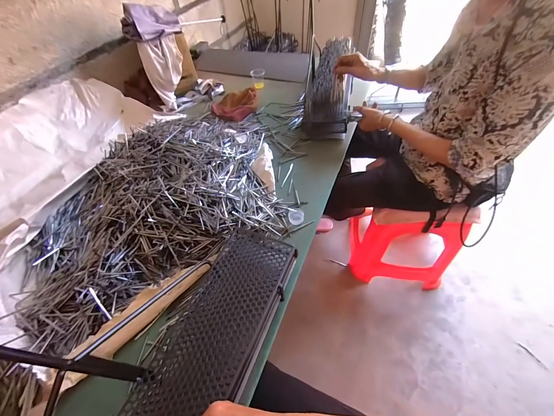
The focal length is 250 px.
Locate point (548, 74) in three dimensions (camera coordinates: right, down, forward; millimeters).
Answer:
(462, -227, 421)

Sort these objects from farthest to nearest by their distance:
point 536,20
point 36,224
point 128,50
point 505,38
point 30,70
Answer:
point 128,50
point 30,70
point 36,224
point 505,38
point 536,20

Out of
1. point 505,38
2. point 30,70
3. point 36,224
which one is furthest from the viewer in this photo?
point 30,70

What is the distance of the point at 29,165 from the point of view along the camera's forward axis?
2.958ft

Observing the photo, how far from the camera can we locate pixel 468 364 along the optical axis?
94.9cm

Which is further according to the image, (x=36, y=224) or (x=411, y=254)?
(x=411, y=254)

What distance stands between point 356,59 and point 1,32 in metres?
1.118

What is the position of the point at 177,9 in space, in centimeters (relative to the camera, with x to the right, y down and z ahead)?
(-54.9, -109.7, 136.6)

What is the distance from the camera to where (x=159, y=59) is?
39.27 inches

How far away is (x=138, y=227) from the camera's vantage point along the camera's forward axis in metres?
0.627

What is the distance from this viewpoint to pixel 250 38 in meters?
1.777

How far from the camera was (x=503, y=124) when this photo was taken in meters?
0.498

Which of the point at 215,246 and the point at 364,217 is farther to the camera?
the point at 364,217

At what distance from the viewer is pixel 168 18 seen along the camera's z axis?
0.992 meters

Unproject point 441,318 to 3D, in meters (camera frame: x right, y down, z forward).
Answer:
(0.693, 0.468, 1.045)

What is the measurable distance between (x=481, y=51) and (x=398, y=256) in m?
0.992

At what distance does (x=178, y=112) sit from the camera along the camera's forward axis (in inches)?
41.71

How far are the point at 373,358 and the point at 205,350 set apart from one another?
82.2cm

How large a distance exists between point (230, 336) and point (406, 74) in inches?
36.81

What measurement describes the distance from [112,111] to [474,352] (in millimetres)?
1769

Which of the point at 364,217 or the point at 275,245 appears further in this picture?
the point at 364,217

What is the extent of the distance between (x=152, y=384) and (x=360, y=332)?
0.857 meters

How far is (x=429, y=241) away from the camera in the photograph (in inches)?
49.29
